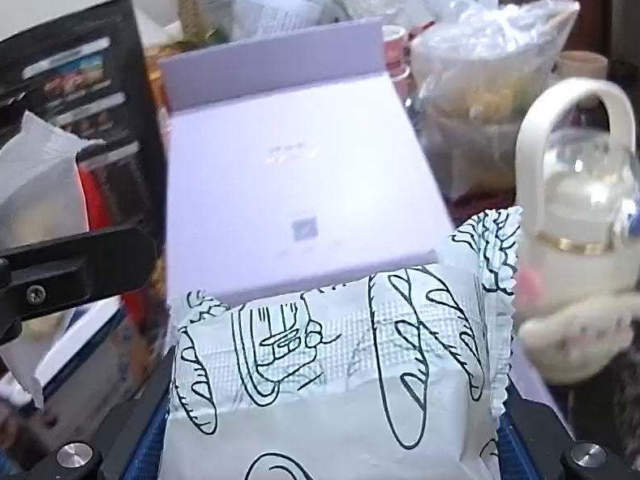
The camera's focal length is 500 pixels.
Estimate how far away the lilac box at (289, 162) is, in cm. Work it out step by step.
Physical span ≈ 22.1 cm
Endpoints: (168, 187), (416, 137)
Span in pixels = √((416 − 168)² + (187 − 137)²) = 253 px
Distance = focal length × physical span / span in pixels = 500 × 22.1 / 253 = 43.7 cm
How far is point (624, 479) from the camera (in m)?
0.061
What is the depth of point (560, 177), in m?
0.251
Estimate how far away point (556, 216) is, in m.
0.249
